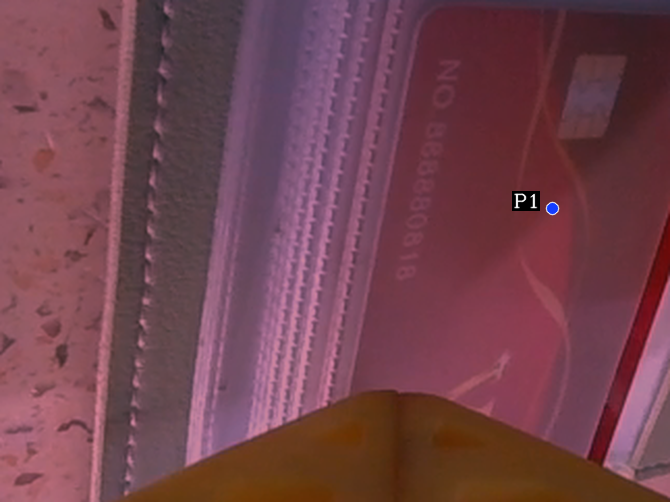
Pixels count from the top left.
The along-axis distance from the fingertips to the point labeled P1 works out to 2.0cm.
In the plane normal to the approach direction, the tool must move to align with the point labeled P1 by 1.9cm to the right and 1.9cm up.
